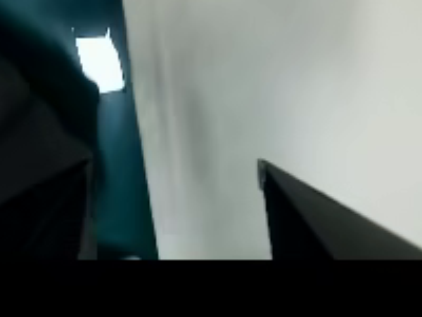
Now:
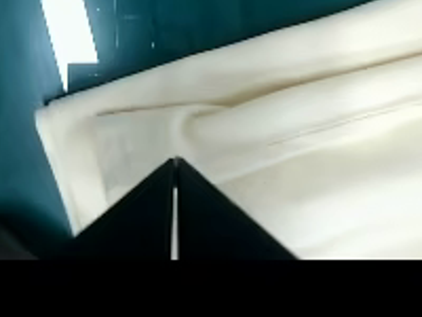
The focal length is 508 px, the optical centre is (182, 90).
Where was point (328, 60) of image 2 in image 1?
out of view
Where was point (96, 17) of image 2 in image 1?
out of view
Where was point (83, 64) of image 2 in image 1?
out of view
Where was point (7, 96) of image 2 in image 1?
out of view
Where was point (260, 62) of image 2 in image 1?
out of view
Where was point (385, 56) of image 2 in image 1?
out of view
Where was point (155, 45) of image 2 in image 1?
out of view
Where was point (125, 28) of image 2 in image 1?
out of view
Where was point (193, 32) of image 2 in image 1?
out of view
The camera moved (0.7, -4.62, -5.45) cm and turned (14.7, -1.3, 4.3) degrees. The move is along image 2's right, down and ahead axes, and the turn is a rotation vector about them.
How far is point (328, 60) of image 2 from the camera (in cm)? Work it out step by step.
In image 1: out of view, so can't triangulate
Depth ≈ 27.5 cm
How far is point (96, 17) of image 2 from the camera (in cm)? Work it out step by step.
In image 1: out of view, so can't triangulate
Depth ≈ 27.2 cm
